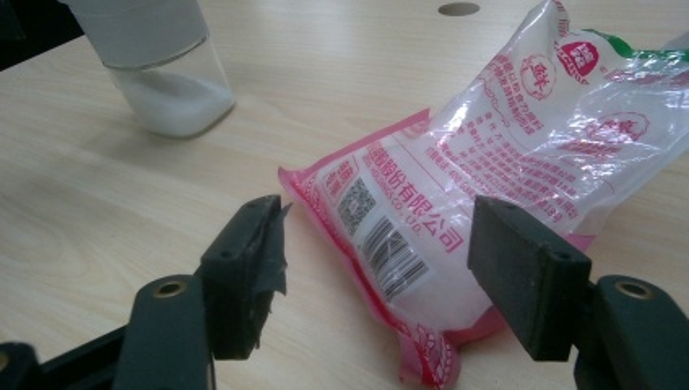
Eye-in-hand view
Q: Which is the far one, point (444, 156) or the container at (163, 73)? Reply in plain English.
A: The more distant is the container at (163, 73).
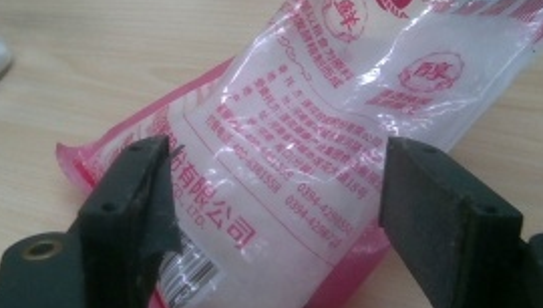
Q: Which is the far one, the bag at (334, 127) or point (491, 236)? Reply in plain English.
A: The more distant is the bag at (334, 127).
